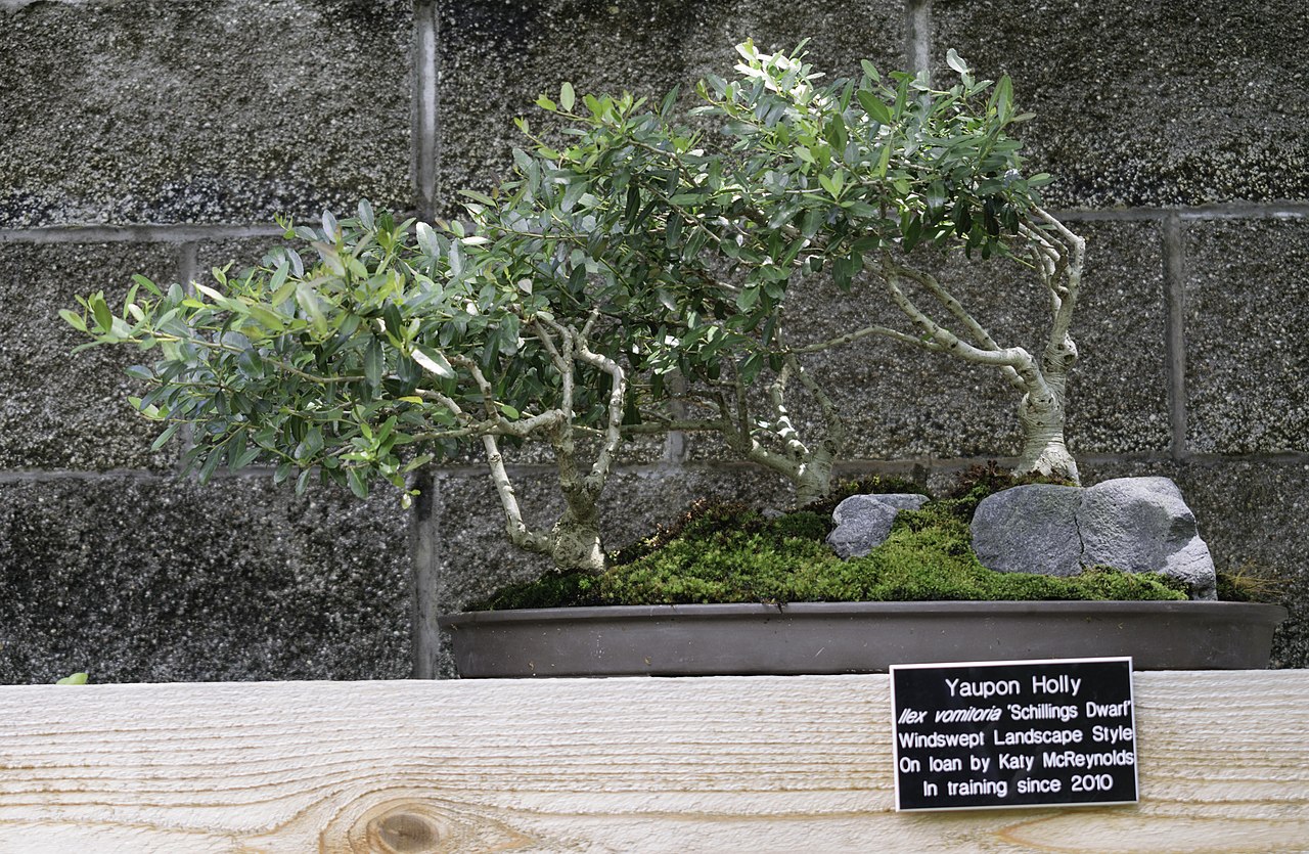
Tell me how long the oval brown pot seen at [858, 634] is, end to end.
1.8ft
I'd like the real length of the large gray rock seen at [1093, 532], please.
0.5ft
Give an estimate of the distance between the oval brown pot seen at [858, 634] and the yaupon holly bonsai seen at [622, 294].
1.1ft
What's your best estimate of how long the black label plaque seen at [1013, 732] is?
0.5ft
